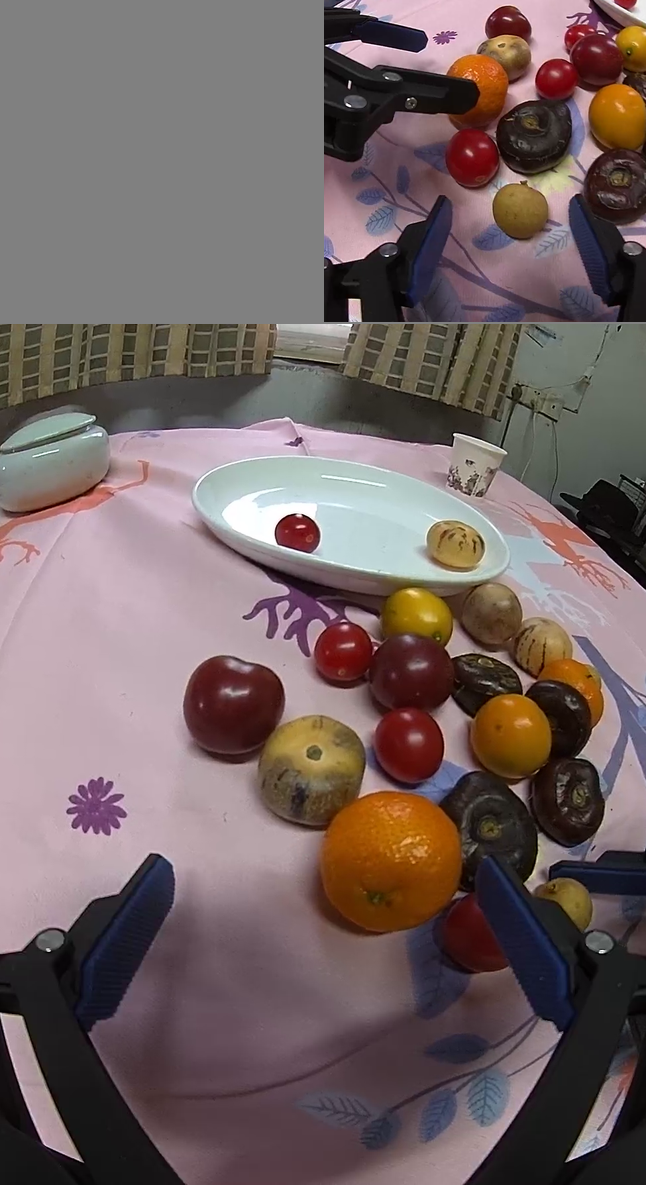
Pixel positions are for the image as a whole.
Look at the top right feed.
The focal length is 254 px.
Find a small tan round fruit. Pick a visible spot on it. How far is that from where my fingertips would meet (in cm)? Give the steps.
Where the fingertips would meet: at (514, 205), depth ≈ 12.9 cm
Small tan round fruit: at (520, 209), depth ≈ 11.4 cm
Forward = object depth − fingertip depth = 11.4 − 12.9 = -1.5 cm
Right of the fingertips ≈ 0.3 cm
Down from the fingertips ≈ -0.2 cm
Total distance = √(forward² + right² + down²) = √((-1.5)² + 0.3² + (-0.2)²) = 1.5 cm
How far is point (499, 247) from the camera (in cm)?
12.3
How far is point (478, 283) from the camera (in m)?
0.11
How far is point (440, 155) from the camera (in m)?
0.16
